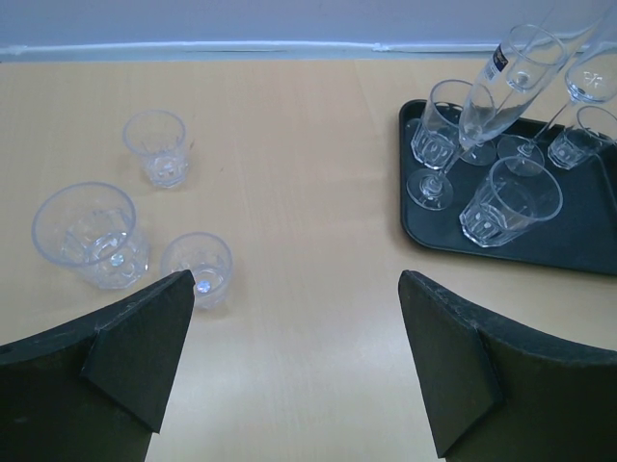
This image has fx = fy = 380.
distance from camera to the small tumbler located at [155, 134]?
a: 0.438 meters
b: 0.777 meters
c: 1.379 meters
d: 2.449 meters
a: 0.438 meters

What does the small tumbler located at [155, 134] measure lengthwise?
a: 0.183 meters
b: 0.019 meters
c: 0.041 meters
d: 0.086 meters
d: 0.086 meters

width check, the small tumbler located at [155, 134] vs 0.04 meters: is it wider
a: No
b: Yes
b: Yes

Camera-wise, the short tumbler located at [87, 233] or the black tray located at [576, 241], which is closer?
a: the black tray
b: the short tumbler
b: the short tumbler

